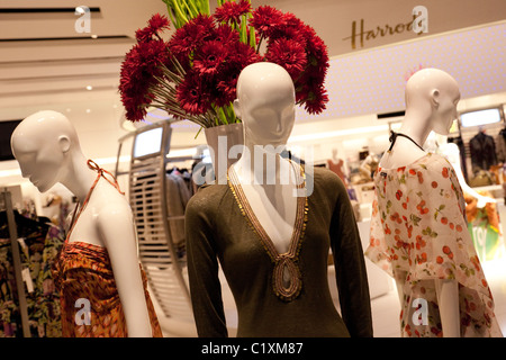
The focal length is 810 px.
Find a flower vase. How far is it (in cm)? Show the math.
Pixel: (224, 147)
Endpoints: (218, 182), (228, 124)
Apparent size = √((228 − 218)² + (182 − 124)²) = 59 px
Actual size ≈ 17.8 cm
Depth = focal length × actual size / apparent size = 810 × 17.8 / 59 = 244.4 cm
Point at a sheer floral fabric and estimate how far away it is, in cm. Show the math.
Pixel: (428, 245)
Endpoints: (401, 169), (462, 335)
Apparent size = √((462 − 401)² + (335 − 169)²) = 177 px
Actual size ≈ 58.9 cm
Depth = focal length × actual size / apparent size = 810 × 58.9 / 177 = 269.5 cm
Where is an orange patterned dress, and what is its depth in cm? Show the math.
Pixel: (91, 288)
Endpoints: (89, 162), (105, 335)
Apparent size = √((105 − 89)² + (335 − 162)²) = 174 px
Actual size ≈ 52.6 cm
Depth = focal length × actual size / apparent size = 810 × 52.6 / 174 = 244.9 cm
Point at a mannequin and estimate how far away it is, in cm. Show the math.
Pixel: (273, 231)
Endpoints: (249, 66), (291, 334)
Apparent size = √((291 − 249)² + (334 − 66)²) = 271 px
Actual size ≈ 73.2 cm
Depth = focal length × actual size / apparent size = 810 × 73.2 / 271 = 218.8 cm
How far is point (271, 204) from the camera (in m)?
2.21
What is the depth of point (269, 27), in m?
2.40
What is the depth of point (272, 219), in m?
2.20
